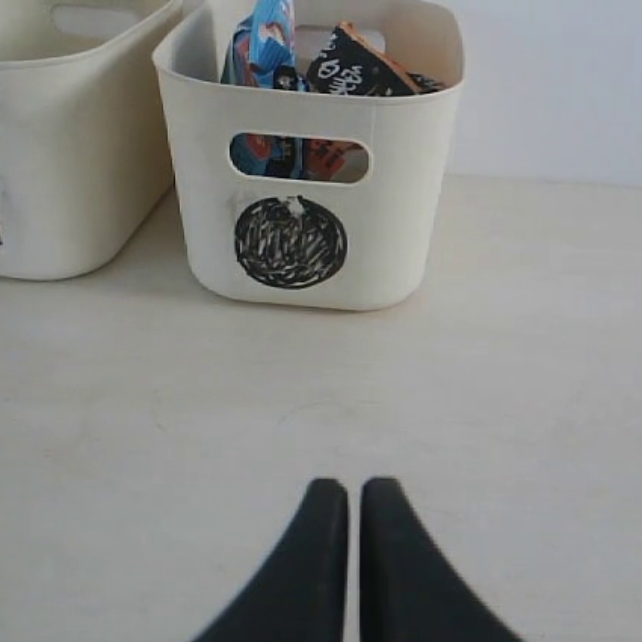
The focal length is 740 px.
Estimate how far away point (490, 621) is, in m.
0.078
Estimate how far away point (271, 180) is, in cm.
41.5
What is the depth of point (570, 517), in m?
0.350
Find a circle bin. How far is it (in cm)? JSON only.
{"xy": [373, 222], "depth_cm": 43.0}
